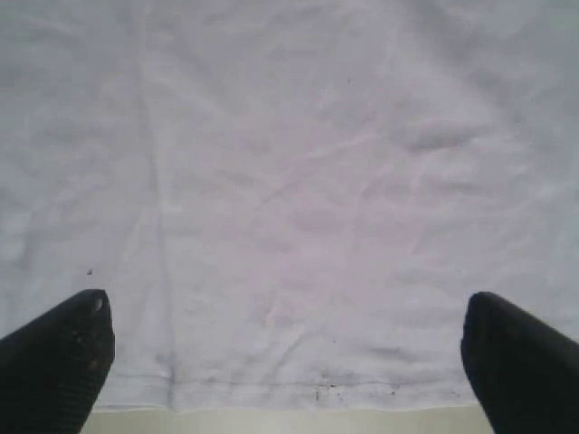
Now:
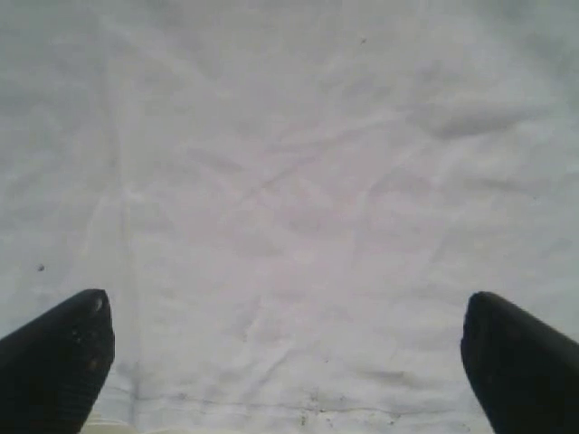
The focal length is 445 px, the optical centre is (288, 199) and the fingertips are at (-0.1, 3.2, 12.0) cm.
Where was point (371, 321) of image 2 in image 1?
[370, 304]
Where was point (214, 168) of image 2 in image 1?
[234, 182]
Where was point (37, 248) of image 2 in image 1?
[89, 254]
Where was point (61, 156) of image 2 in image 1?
[108, 177]
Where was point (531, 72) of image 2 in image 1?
[477, 100]
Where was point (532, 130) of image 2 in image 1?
[483, 144]
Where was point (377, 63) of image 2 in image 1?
[360, 96]
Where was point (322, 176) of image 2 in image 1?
[322, 185]
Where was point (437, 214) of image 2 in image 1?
[416, 213]
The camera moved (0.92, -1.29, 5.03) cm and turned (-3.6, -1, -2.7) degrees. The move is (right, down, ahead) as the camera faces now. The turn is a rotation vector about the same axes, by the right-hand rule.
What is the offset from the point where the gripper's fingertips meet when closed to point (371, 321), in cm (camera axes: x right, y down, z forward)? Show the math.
Same point in image 1: (370, 304)
Lens distortion: small
Without the rotation = (370, 304) rotated by (3.6, 1, 2.7) degrees = (373, 279)
Shift in y = 279 - 321 = -42 px
Pixels from centre = 279 - 199 = 80 px
Depth = (focal length * move down - pixels from centre * move ahead) / shift = (445 * (-1.29) - 80 * 5.03) / (-42) = (-574.05 - 402.4) / (-42) = -976.45 / (-42) = 23.2 cm
Right of the camera = (x - centre x) * depth / focal length = (371 - 288) * 23.2 / 445 = 4.3 cm
Down from the camera = (y - centre y) * depth / focal length = (321 - 199) * 23.2 / 445 = 6.4 cm
From the fingertips = (right, down, depth) - fingertips = (4.3, 6.4, 23.2) - (-0.1, 3.2, 12.0) = (4.4, 3.2, 11.2) cm
Between the fingers? no
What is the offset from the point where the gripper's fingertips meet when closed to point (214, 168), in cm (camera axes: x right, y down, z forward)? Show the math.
Same point in image 1: (234, 182)
Lens distortion: small
Without the rotation = (234, 182) rotated by (3.6, 1, 2.7) degrees = (243, 152)
Shift in x = 243 - 214 = 29 px
Pixels from centre = 243 - 288 = -45 px
Depth = (focal length * move right - pixels from centre * move ahead) / shift = (445 * 0.92 - (-45) * 5.03) / 29 = (409.4 - (-226.35)) / 29 = 635.75 / 29 = 21.9 cm
Right of the camera = (x - centre x) * depth / focal length = (214 - 288) * 21.9 / 445 = -3.6 cm
Down from the camera = (y - centre y) * depth / focal length = (168 - 199) * 21.9 / 445 = -1.5 cm
From the fingertips = (right, down, depth) - fingertips = (-3.6, -1.5, 21.9) - (-0.1, 3.2, 12.0) = (-3.5, -4.7, 9.9) cm
Between the fingers? no
